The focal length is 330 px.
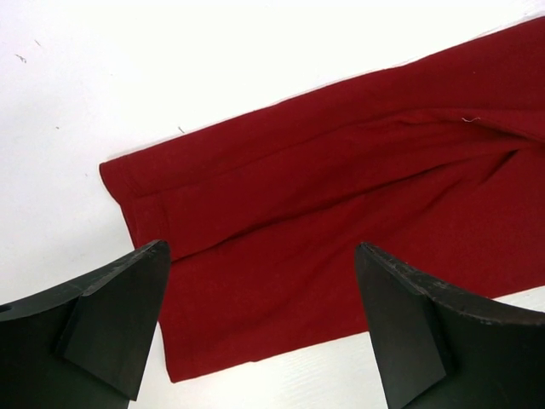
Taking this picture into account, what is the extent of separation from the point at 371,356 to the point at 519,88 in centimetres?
24.3

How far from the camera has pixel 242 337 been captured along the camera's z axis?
0.946 feet

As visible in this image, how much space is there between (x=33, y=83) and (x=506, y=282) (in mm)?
425

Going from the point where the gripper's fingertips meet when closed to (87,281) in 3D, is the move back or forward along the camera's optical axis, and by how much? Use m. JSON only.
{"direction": "back", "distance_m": 0.054}

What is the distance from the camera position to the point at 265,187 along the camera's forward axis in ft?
0.883

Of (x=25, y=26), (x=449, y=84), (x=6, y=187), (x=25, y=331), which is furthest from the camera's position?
(x=6, y=187)

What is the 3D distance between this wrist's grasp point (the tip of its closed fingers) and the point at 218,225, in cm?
13.0

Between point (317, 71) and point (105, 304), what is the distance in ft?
0.742

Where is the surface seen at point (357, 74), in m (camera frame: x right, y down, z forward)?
(0.063, -0.104, 0.255)

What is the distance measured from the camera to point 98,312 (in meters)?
0.090

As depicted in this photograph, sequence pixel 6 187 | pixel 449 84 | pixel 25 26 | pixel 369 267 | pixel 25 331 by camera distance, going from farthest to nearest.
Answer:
pixel 6 187 > pixel 25 26 > pixel 449 84 > pixel 369 267 > pixel 25 331

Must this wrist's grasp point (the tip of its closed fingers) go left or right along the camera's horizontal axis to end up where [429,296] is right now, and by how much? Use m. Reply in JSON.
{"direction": "right", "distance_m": 0.045}

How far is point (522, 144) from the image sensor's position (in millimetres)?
246

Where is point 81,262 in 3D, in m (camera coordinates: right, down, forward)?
(-0.176, 0.049, 0.300)

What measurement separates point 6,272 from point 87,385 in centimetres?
30.1

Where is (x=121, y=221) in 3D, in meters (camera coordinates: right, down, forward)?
(-0.134, 0.011, 0.290)

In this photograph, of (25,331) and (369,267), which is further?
(369,267)

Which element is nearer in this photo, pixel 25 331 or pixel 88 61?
pixel 25 331

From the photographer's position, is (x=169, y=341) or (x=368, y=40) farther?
(x=169, y=341)

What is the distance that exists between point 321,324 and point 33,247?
0.883 ft

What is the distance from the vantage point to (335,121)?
25.8cm

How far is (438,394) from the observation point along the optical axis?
77 millimetres

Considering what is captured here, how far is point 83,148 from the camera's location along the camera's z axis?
0.925 ft

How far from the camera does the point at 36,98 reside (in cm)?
27.7

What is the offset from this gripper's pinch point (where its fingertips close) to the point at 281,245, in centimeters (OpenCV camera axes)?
(1.1, 1.4, 12.7)

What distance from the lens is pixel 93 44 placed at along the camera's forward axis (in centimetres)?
26.7

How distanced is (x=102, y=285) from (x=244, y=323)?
0.688 feet
